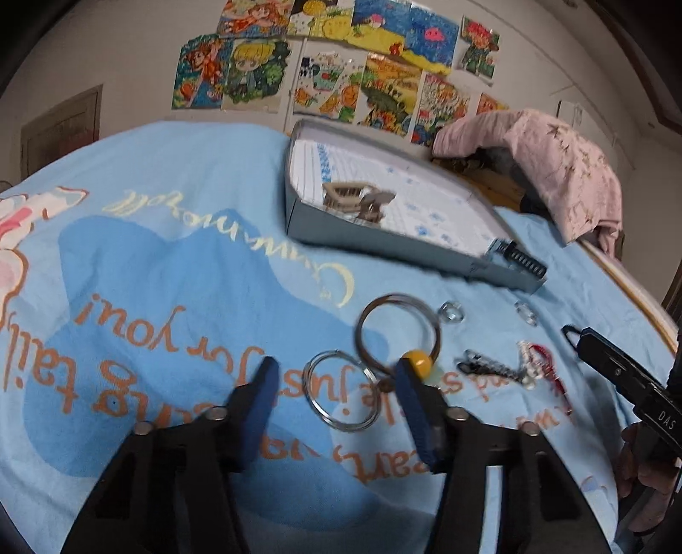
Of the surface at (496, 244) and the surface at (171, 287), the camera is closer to the surface at (171, 287).
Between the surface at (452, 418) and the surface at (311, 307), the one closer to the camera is the surface at (452, 418).
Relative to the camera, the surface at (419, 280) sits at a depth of 21.2 cm.
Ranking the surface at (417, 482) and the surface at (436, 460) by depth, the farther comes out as the surface at (417, 482).
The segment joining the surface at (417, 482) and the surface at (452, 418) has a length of 4.7 cm.
